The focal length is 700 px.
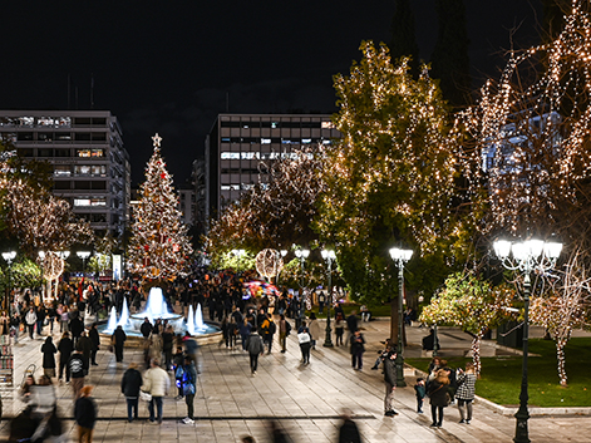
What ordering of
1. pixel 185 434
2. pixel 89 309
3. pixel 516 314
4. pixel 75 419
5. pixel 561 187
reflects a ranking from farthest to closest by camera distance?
1. pixel 89 309
2. pixel 516 314
3. pixel 561 187
4. pixel 185 434
5. pixel 75 419

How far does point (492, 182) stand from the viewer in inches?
882

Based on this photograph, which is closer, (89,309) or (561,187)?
(561,187)

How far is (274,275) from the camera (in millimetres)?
55684

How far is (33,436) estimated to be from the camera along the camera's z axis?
8451mm

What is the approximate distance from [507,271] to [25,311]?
74.9 feet

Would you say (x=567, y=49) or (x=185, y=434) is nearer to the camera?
(x=185, y=434)

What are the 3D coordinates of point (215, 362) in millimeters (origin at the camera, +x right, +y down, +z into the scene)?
(-3057, 5361, 26473)

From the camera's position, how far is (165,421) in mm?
16257

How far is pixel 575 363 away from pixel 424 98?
1154 centimetres

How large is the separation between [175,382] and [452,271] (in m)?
14.3

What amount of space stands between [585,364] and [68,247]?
5727 centimetres

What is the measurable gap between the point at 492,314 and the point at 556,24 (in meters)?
17.0

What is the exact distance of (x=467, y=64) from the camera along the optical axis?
4562cm

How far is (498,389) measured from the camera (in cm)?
2104

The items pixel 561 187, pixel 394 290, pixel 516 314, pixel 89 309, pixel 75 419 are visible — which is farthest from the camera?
pixel 89 309

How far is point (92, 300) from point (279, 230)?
2545 centimetres

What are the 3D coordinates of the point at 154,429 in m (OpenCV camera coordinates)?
(-3.15, 4.69, 15.37)

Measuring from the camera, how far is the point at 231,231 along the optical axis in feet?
255

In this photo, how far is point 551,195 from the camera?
63.7ft

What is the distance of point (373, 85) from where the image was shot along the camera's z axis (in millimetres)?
29519

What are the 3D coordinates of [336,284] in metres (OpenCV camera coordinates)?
(2.73, 4.28, 48.36)

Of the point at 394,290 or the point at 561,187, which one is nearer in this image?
the point at 561,187
